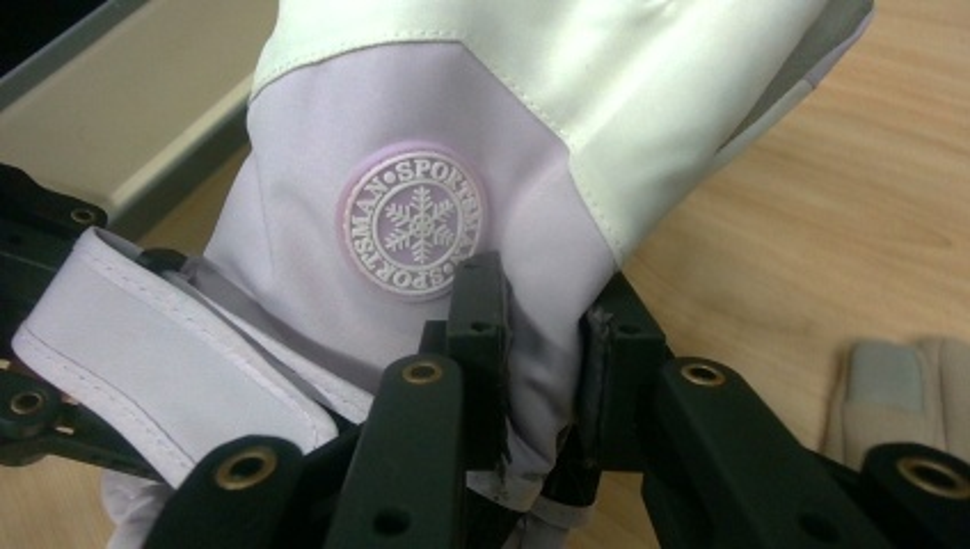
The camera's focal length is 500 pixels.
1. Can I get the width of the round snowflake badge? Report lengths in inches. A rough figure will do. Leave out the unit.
1
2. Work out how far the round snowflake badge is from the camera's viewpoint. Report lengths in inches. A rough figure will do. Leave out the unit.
4
